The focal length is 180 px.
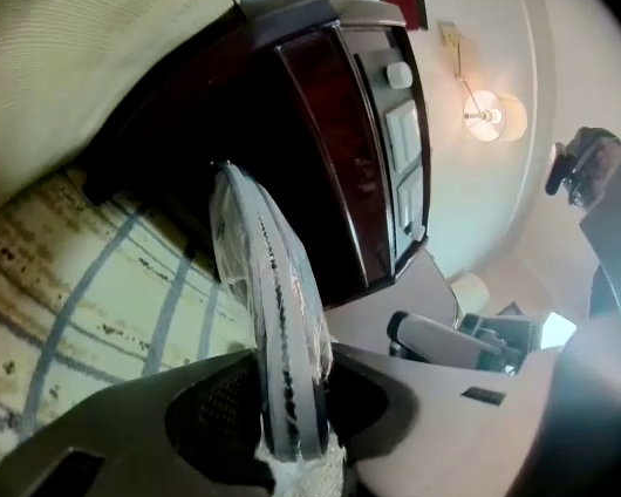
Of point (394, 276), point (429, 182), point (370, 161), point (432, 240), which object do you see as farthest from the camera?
point (432, 240)

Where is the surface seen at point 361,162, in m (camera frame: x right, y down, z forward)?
(0.066, -0.109, 0.214)

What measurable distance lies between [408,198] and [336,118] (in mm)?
184

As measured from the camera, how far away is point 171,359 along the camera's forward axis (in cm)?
18.4

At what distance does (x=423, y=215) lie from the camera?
1.245 feet

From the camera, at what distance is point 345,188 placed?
0.232 metres

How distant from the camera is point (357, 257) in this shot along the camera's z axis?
325mm

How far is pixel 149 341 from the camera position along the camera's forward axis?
0.165 m

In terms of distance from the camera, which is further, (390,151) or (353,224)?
(353,224)

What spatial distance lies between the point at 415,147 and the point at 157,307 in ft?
1.542

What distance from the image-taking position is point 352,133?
7.38 inches

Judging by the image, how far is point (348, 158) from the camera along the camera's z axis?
0.207 m

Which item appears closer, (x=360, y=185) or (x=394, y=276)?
(x=360, y=185)

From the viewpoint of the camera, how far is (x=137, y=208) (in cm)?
21.9

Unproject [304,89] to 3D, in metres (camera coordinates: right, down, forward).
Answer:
(-0.002, -0.162, 0.147)

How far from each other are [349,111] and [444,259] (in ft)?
5.673

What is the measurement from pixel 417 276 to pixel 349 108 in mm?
752

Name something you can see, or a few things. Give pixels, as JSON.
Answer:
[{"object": "slipper", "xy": [268, 300]}]
